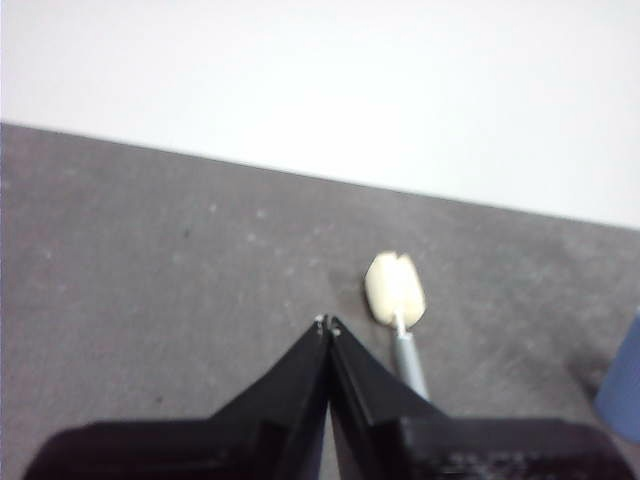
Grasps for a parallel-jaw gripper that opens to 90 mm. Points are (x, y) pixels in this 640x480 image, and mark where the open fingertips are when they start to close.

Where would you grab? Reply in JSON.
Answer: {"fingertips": [[361, 299], [426, 309]]}

